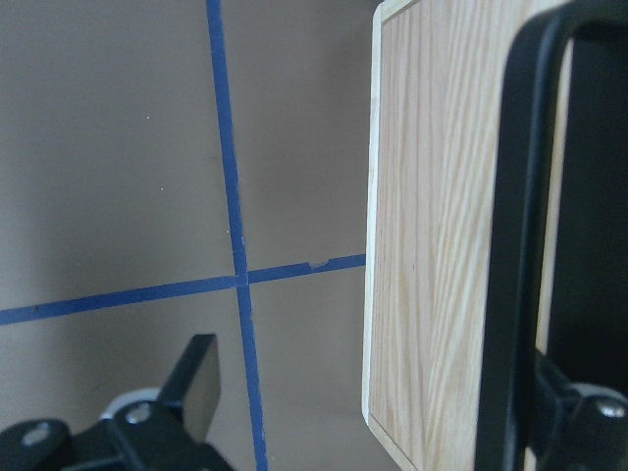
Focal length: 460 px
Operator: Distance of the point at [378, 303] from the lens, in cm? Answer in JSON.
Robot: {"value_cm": 35.7}
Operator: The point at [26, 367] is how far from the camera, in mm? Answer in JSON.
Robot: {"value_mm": 311}
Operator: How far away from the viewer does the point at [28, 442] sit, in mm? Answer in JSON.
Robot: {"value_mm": 90}
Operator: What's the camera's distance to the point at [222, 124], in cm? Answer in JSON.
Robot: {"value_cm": 32.7}
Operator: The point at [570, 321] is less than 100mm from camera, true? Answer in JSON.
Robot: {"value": false}
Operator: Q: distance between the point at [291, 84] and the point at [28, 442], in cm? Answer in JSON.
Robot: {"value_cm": 29.2}
